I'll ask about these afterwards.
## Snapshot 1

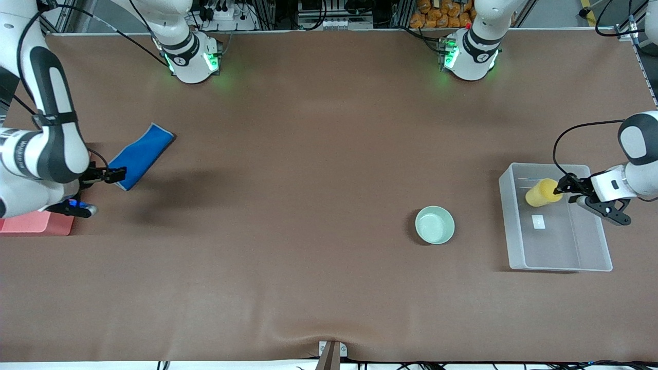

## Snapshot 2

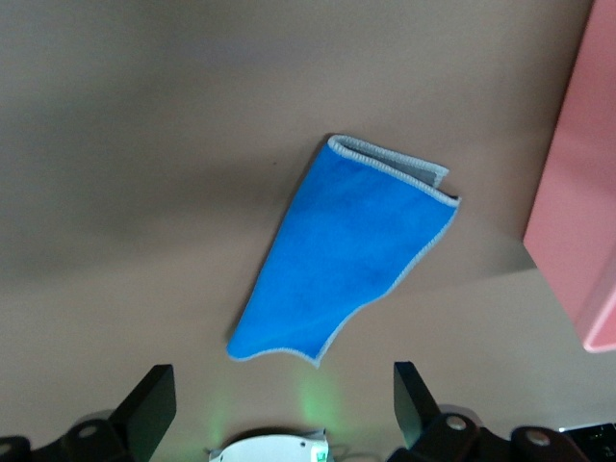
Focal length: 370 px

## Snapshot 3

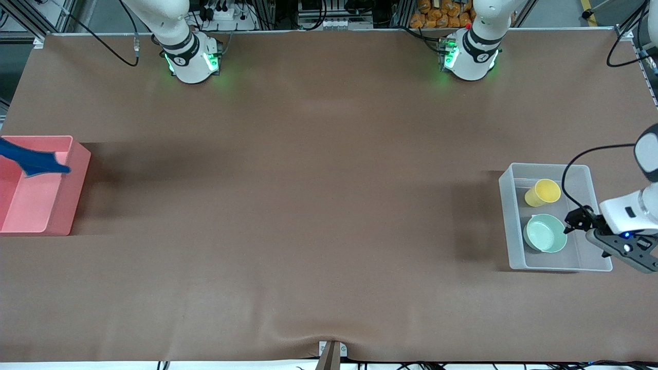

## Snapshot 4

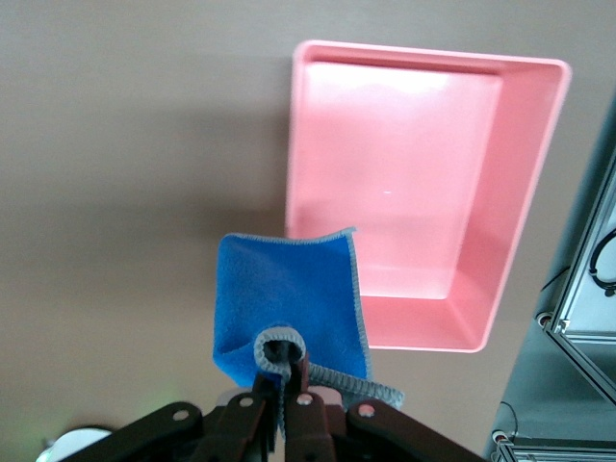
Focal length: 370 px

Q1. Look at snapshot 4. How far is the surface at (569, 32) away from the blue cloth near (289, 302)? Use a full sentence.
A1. The 3D distance between the surface at (569, 32) and the blue cloth near (289, 302) comes to 17.1 inches.

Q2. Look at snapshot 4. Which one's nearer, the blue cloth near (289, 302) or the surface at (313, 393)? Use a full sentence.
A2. Out of the blue cloth near (289, 302) and the surface at (313, 393), closest to the camera is the surface at (313, 393).

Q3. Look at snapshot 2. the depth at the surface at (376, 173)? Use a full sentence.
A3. The surface at (376, 173) appears at a camera distance of 10.3 inches.

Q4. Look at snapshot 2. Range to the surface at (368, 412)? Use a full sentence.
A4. The camera is separated from the surface at (368, 412) by 21.2 inches.

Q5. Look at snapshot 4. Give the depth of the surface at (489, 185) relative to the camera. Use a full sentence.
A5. From the look of it, the surface at (489, 185) is 17.5 inches from the camera.

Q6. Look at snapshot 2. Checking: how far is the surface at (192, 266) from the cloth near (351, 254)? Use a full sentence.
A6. Taking depth into account, the surface at (192, 266) and the cloth near (351, 254) are 5.3 inches apart.

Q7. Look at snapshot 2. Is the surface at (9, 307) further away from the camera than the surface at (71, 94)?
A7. Yes

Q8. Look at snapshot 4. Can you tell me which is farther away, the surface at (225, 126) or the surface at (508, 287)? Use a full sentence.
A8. For the surface at (225, 126) versus the surface at (508, 287), the deeper object is the surface at (508, 287).

